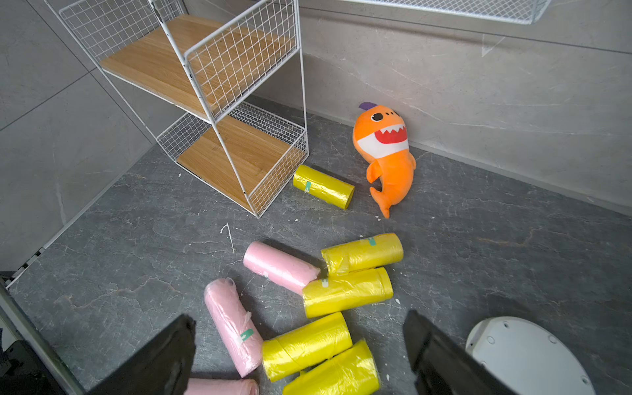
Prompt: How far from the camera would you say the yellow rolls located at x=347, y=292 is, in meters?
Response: 0.352 m

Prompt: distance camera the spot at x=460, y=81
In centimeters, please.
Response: 41.4 cm

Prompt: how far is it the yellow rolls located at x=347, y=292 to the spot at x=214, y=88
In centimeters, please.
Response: 34.1 cm

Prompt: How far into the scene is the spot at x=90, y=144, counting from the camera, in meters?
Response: 0.563 m

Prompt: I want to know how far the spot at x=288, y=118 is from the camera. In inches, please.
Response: 24.7 in

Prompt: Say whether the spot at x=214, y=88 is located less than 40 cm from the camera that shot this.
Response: Yes

